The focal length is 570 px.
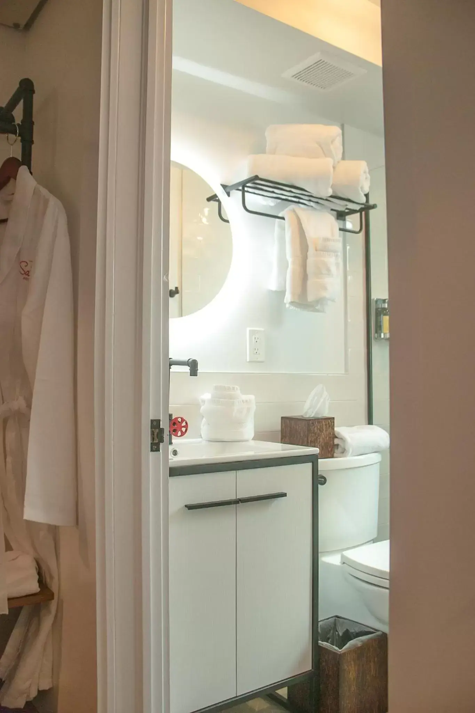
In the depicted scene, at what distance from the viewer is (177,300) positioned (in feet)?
7.08

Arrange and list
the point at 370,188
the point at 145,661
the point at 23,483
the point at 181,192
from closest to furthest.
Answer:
1. the point at 145,661
2. the point at 23,483
3. the point at 181,192
4. the point at 370,188

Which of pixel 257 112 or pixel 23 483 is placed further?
pixel 257 112

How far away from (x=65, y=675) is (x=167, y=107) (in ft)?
4.63

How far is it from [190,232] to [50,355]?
1.02 metres

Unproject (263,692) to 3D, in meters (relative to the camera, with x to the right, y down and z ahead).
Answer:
(0.08, 1.02, 1.71)

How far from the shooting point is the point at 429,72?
572 millimetres

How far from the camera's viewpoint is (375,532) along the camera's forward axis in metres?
2.29

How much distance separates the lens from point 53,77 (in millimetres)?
1569

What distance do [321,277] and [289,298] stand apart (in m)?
0.15

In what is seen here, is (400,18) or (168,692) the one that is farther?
(168,692)

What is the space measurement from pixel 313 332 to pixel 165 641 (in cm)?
154

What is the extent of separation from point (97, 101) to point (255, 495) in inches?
45.9

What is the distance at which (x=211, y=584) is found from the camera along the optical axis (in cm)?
163

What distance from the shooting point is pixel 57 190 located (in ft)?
5.07

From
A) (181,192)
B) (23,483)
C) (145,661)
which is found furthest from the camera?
(181,192)

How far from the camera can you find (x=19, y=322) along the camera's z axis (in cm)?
154

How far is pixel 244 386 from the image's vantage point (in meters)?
2.27

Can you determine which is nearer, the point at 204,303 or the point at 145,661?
the point at 145,661

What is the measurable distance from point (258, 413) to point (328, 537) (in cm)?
55

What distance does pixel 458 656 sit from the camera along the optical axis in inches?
21.0

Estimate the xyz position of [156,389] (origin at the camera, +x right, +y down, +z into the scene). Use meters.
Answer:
(-0.18, 0.08, 1.28)

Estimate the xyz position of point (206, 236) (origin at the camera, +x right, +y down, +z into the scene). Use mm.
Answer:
(-122, -473, 2234)
